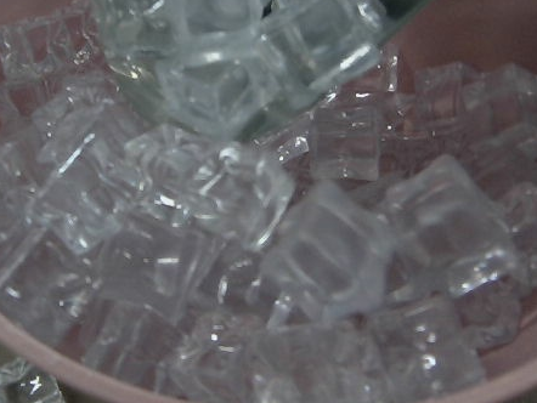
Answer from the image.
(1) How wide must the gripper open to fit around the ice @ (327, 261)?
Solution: 2.9 cm
